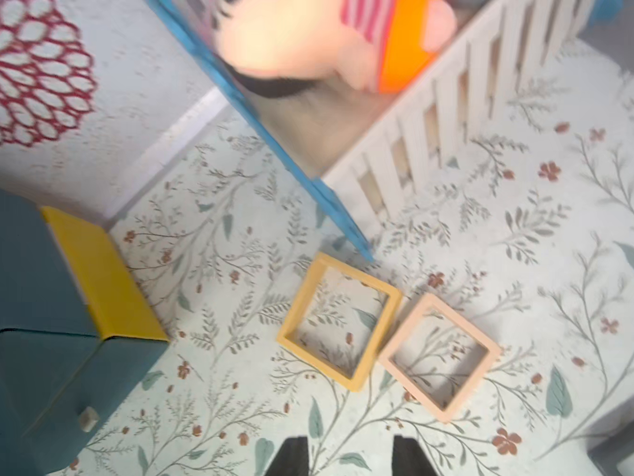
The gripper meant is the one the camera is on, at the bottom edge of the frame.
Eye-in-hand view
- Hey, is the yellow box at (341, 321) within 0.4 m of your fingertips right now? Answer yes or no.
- yes
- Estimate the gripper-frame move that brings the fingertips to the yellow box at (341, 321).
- left by 0.009 m; down by 0.082 m; forward by 0.191 m
